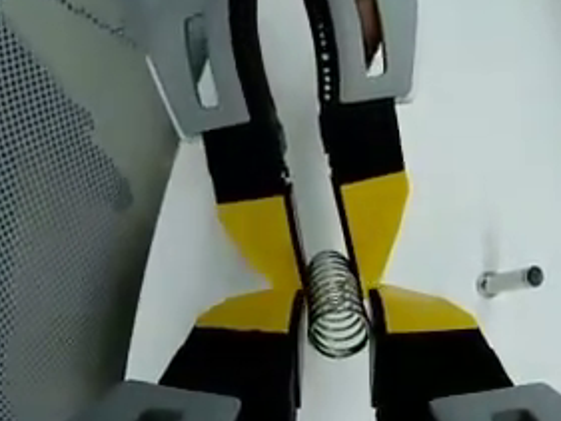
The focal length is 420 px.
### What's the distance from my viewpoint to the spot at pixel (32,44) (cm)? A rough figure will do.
19 centimetres.

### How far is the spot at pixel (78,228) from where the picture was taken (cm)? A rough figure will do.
24 centimetres.

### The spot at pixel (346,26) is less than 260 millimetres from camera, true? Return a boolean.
True

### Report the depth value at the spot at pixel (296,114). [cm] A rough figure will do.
27 centimetres.

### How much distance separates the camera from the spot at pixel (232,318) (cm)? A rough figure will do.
10 centimetres.

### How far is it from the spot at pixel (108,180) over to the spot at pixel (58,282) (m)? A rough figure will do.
0.08 metres.

